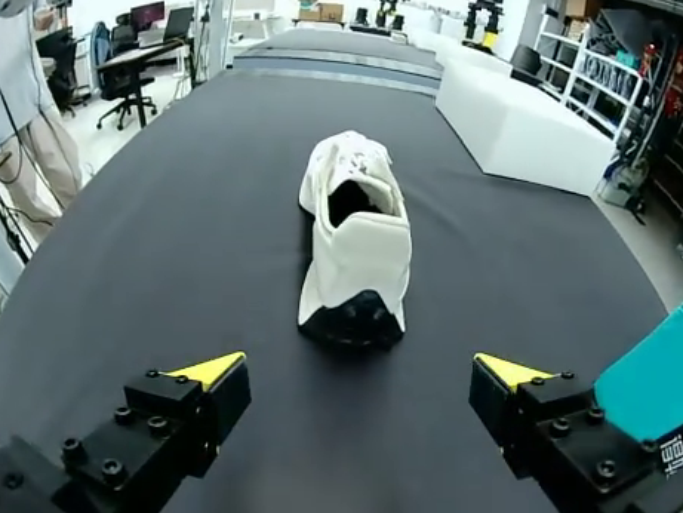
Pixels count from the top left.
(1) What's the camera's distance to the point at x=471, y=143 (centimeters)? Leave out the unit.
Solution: 55
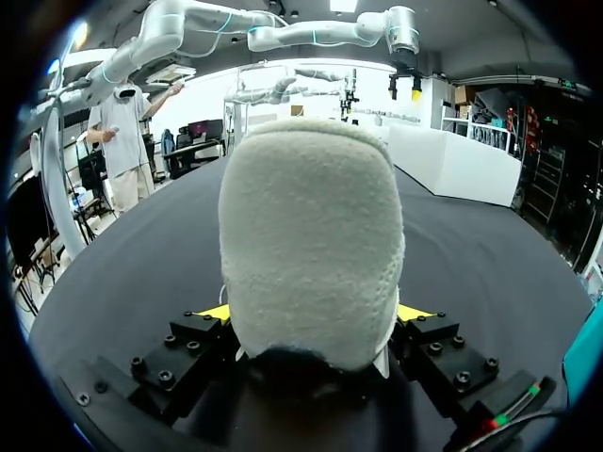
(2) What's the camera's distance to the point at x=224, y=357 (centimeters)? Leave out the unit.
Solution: 7
